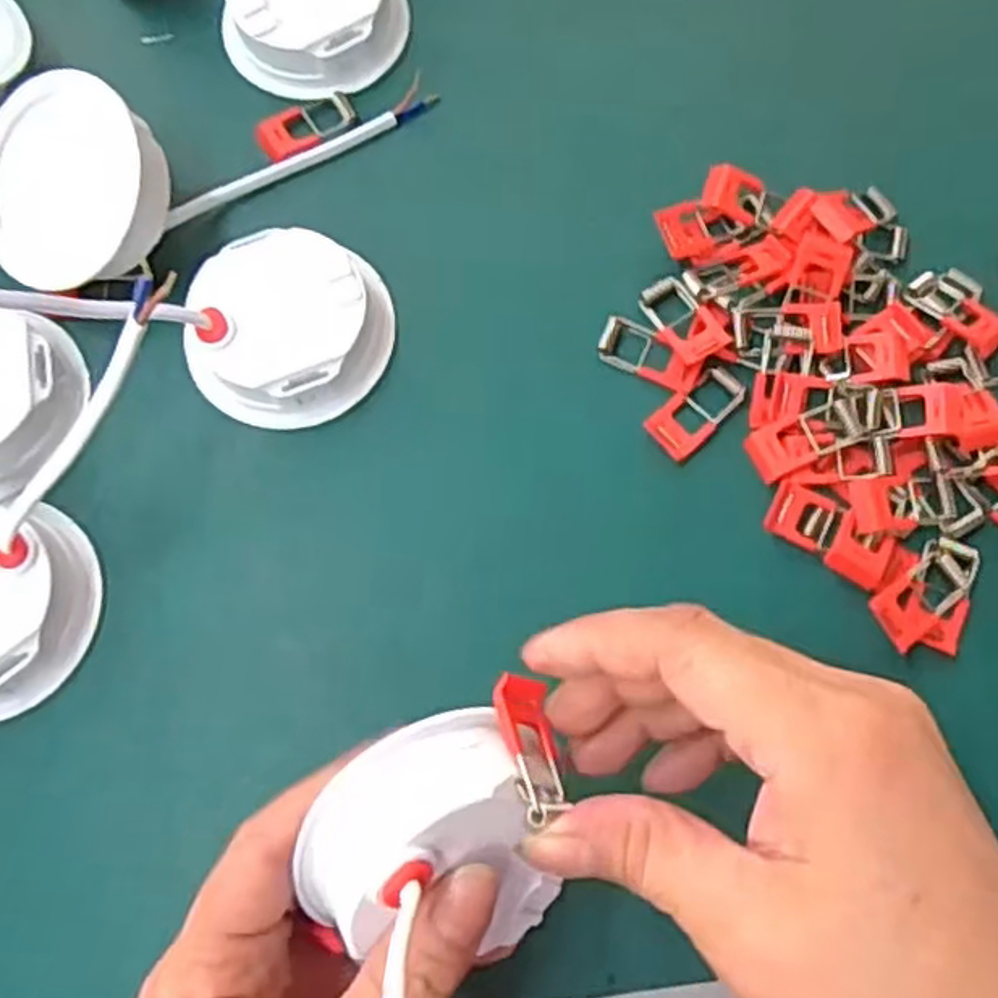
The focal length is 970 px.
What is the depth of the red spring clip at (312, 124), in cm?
37.3
